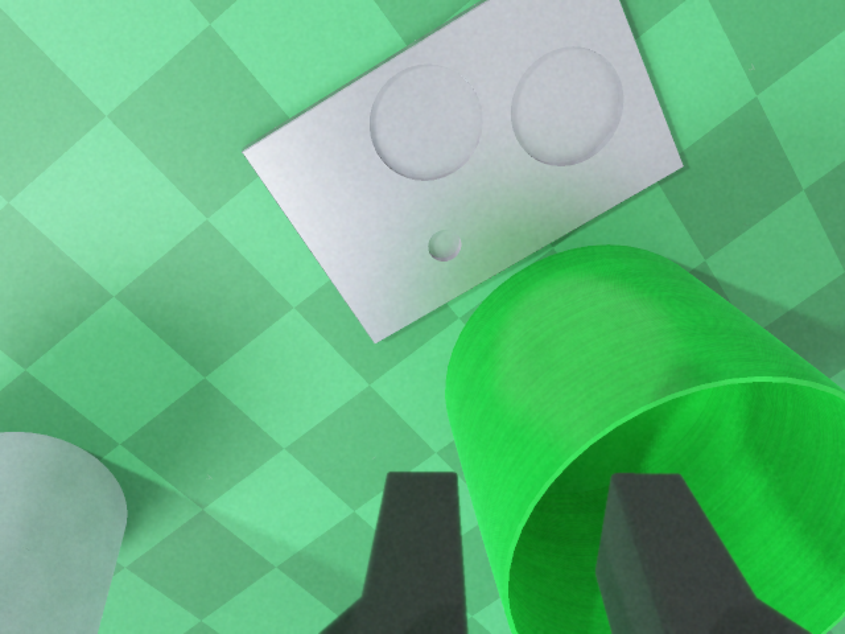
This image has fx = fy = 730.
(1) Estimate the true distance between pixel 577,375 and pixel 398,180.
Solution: About 11 cm.
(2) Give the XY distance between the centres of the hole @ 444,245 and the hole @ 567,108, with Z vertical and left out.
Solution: About 7 cm.
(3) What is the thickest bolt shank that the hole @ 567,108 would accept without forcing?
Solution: About 5 cm.
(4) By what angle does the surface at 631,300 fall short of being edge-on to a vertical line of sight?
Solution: About 1°.
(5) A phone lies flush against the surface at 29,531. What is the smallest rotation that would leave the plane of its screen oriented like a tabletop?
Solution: About 88°.
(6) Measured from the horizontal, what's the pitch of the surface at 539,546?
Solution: About 89°.
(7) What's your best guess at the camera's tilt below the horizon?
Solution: About 63°.
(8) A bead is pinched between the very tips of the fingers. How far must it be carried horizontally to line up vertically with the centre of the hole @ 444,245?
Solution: About 4 cm.
